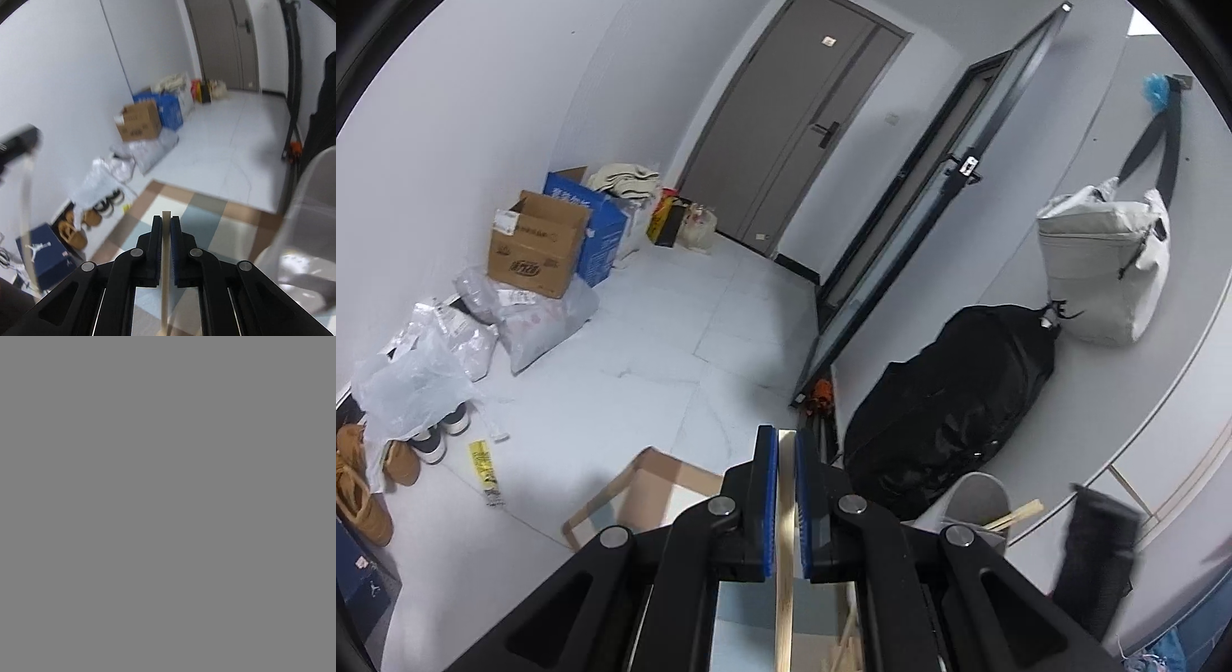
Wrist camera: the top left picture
Q: which is nearer, the checked tablecloth seen at (188, 215) or the point at (192, 312)
A: The point at (192, 312).
Q: Find the distance between the point at (206, 86) and the camera. Report lengths in m.
A: 1.486 meters.
Q: Say whether the point at (249, 273) is located less than 0.024 meters from the camera that shot this. (yes/no)
A: No.
Q: Determine whether the point at (256, 190) is positioned farther from the camera than the point at (165, 279). (yes/no)
A: Yes.
Q: Estimate depth: the point at (257, 82). Report lengths in m.
A: 1.626 meters.
Q: What's the camera depth reading for the point at (282, 103) in m?
A: 1.406 meters.
